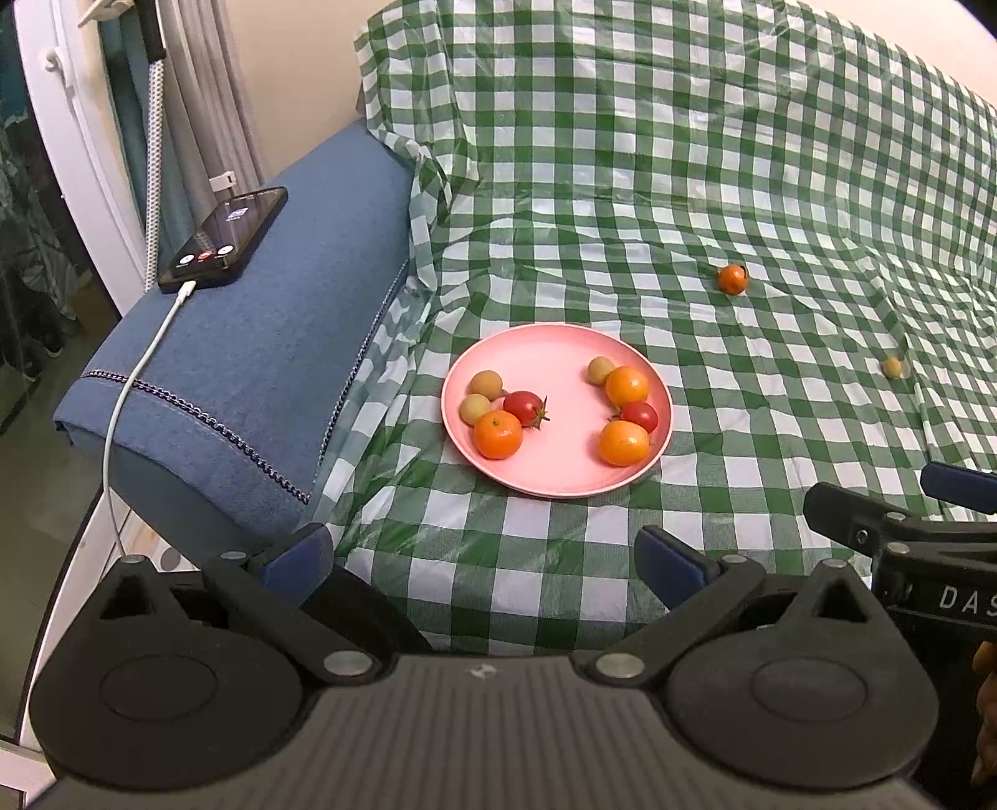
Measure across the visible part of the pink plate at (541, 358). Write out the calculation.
Physical size ~ 19.4 cm
Edges: (442, 410), (672, 410)
Apparent size = 672 - 442 = 230 px
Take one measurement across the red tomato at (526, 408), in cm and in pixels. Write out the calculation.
Physical size ~ 4.0 cm
Edges: (504, 398), (548, 418)
Apparent size = sqrt((548 - 504)**2 + (418 - 398)**2) = 48 px
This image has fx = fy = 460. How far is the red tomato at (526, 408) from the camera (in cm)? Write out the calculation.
Distance from the camera = focal length * physical size / apparent size = 460 * 4.0 / 48 = 38.3 cm
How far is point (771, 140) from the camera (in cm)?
54.0
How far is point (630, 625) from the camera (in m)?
0.281
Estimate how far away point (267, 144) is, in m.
0.848
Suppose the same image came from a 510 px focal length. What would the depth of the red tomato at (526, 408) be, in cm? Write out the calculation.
Distance from the camera = focal length * physical size / apparent size = 510 * 4.0 / 48 = 42.5 cm
